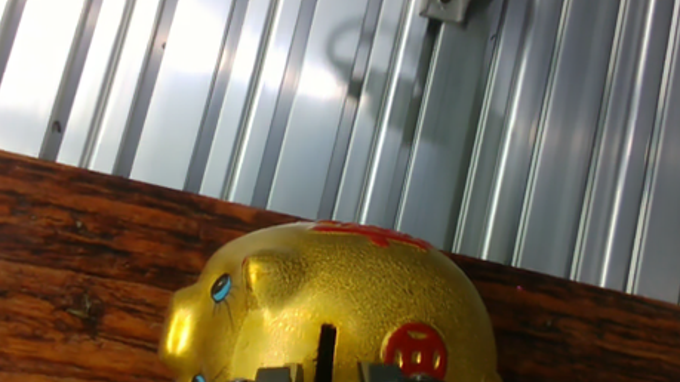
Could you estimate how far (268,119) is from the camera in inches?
15.72

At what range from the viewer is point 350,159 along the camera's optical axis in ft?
1.33

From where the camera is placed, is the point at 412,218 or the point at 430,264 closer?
the point at 430,264

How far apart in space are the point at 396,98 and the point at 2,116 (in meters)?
0.23

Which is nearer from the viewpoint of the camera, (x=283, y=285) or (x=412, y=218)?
(x=283, y=285)

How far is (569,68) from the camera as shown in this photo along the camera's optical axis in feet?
1.43

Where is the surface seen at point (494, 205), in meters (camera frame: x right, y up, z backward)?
(0.096, -0.009, -0.418)

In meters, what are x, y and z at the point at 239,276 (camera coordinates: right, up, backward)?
(-0.045, -0.038, -0.297)

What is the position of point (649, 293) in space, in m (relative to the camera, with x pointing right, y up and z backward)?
(0.197, -0.066, -0.428)

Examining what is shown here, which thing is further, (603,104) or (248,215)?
(603,104)

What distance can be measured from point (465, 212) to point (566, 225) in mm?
67

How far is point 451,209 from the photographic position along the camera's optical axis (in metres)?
0.41

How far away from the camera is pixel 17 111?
14.78 inches

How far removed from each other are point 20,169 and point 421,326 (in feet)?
0.79

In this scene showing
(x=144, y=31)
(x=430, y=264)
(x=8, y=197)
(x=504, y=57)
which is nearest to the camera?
(x=430, y=264)

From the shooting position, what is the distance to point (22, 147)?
0.37 metres

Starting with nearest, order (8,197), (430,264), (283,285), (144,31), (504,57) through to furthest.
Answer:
(283,285)
(430,264)
(8,197)
(144,31)
(504,57)

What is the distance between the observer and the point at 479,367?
0.29m

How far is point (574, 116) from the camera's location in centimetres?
43.3

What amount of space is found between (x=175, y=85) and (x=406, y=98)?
140mm

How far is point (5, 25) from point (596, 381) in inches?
16.02

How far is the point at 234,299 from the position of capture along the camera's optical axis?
0.29m

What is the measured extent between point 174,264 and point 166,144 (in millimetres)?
69
